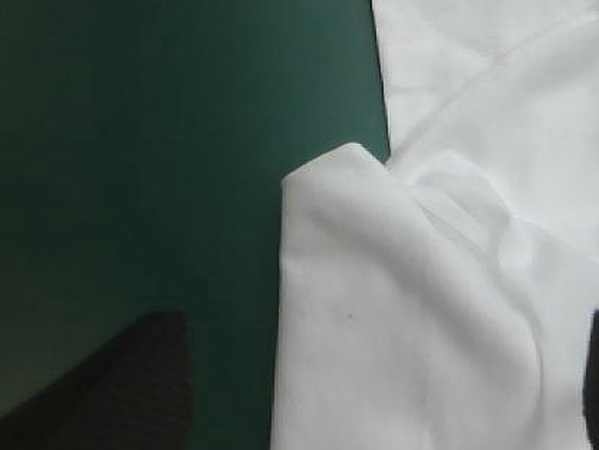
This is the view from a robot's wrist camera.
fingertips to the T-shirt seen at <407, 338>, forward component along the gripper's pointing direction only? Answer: 14.2 centimetres.
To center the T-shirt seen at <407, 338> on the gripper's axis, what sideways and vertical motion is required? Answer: 0.8 centimetres right / 9.1 centimetres down.
